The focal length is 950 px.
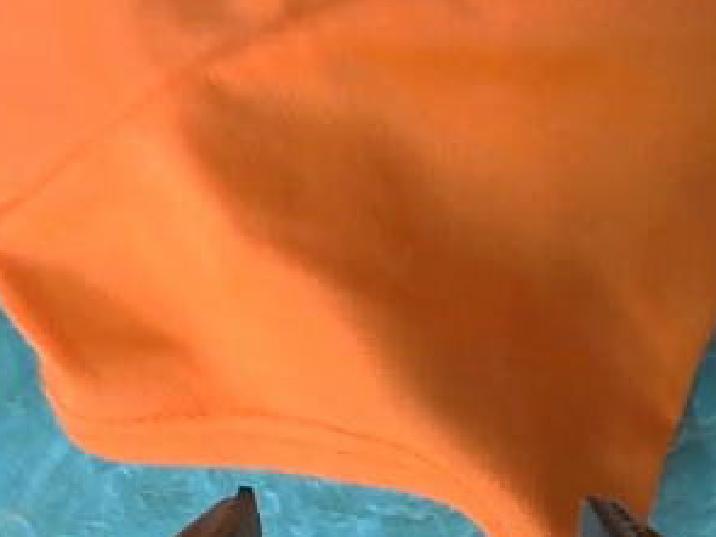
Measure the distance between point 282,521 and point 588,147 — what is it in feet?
0.405

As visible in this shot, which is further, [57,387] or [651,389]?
[57,387]

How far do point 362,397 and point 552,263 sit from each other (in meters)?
0.044

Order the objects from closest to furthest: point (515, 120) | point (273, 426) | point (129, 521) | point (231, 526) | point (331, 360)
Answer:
point (231, 526) < point (515, 120) < point (331, 360) < point (273, 426) < point (129, 521)

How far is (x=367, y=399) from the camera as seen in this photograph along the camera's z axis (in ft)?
0.574

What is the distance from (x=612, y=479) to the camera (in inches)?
6.36

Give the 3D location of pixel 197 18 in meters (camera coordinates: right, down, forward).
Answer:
(-0.028, -0.043, 0.174)

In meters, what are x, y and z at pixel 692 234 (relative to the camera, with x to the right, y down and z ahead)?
(0.054, -0.005, 0.150)

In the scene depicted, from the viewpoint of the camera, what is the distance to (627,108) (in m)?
0.144

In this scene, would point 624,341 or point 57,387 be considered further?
point 57,387

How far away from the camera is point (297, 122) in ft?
0.556

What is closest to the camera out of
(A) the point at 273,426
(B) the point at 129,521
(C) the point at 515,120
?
(C) the point at 515,120

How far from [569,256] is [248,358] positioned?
7.5cm

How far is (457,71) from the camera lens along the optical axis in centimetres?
15.5

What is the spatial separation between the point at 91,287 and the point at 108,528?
0.084 m

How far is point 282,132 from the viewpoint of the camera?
0.561 feet

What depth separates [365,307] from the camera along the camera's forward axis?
0.166 meters

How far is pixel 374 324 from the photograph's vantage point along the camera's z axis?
6.47 inches

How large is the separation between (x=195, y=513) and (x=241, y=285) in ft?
0.269

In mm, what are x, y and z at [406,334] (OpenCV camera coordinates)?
(9, 11, 163)

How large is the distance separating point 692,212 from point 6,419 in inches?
7.48

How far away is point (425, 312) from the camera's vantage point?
0.164 meters

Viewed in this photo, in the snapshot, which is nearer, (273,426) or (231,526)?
(231,526)
